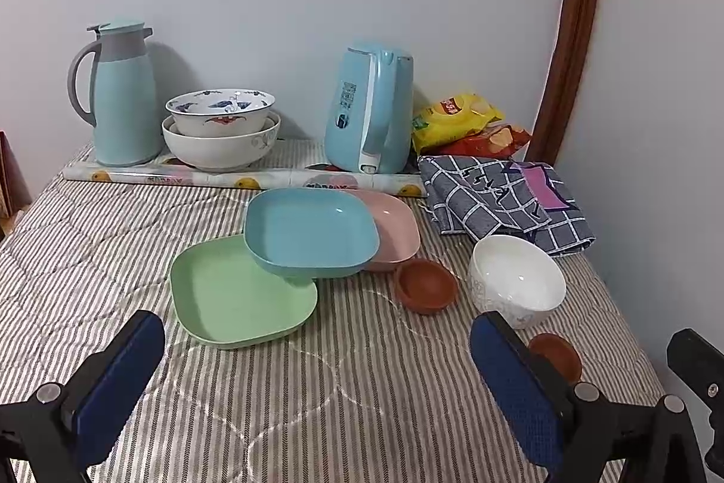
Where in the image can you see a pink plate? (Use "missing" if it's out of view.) (393, 227)
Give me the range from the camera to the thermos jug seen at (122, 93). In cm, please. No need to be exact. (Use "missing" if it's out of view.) 50
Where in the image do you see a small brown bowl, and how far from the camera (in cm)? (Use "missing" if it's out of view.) (426, 285), 40 cm
